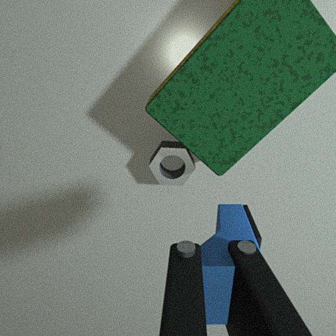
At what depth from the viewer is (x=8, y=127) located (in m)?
0.223

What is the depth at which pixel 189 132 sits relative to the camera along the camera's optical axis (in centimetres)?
18.1

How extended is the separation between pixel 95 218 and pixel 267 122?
17.2 cm

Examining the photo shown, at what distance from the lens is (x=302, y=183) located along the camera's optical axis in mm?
238

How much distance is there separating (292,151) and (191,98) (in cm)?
11.0

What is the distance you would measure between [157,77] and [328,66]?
4.51 inches

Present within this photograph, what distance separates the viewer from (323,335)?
32.1cm

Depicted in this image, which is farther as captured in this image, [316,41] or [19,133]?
[19,133]

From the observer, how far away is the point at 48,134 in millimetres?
225

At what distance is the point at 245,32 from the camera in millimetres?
156

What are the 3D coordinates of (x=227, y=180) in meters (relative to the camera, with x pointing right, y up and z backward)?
(0.053, -0.011, -0.238)

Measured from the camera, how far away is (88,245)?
0.269 m

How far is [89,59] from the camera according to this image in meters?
0.201

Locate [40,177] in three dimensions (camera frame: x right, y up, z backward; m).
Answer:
(-0.108, -0.008, -0.240)

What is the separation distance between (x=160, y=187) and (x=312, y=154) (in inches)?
5.24

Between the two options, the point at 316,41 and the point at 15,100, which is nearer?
the point at 316,41

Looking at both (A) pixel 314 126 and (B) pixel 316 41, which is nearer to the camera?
(B) pixel 316 41
